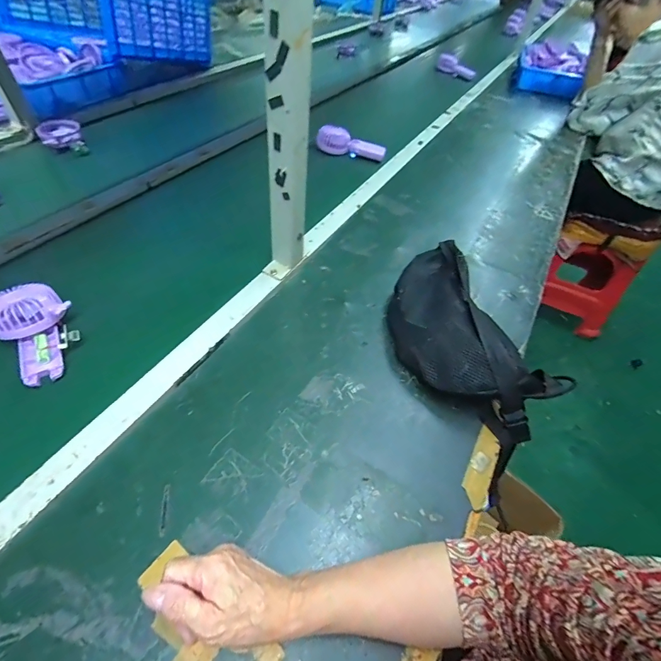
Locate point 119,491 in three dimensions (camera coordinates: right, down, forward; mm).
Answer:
(-231, 176, 396)

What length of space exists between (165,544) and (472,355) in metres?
0.408

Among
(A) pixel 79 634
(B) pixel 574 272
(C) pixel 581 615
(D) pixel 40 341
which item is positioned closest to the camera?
(C) pixel 581 615

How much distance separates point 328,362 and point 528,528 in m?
0.703

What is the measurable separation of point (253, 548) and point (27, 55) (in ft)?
4.995

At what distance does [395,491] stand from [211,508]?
0.674 ft

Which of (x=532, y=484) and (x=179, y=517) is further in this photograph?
(x=532, y=484)

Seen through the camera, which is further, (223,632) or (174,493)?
(174,493)

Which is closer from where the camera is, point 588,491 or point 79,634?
point 79,634

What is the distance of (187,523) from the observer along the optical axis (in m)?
0.382

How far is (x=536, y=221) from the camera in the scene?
2.774 ft

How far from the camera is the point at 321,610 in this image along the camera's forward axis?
0.302m

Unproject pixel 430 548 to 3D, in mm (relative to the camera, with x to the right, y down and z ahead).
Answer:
(94, 205, 340)

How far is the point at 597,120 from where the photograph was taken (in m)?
1.218

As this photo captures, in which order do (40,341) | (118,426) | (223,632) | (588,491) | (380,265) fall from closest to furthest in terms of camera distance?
(223,632)
(118,426)
(40,341)
(380,265)
(588,491)

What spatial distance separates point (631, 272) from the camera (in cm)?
150.1

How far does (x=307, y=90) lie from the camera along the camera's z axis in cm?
44.8

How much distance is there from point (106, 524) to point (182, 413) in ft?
0.440

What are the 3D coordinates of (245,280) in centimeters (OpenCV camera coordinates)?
(-14.8, -8.7, 63.1)

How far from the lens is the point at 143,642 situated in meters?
0.317

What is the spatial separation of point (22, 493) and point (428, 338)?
0.501 meters

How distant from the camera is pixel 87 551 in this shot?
357 mm

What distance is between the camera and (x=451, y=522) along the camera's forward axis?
39.6 centimetres
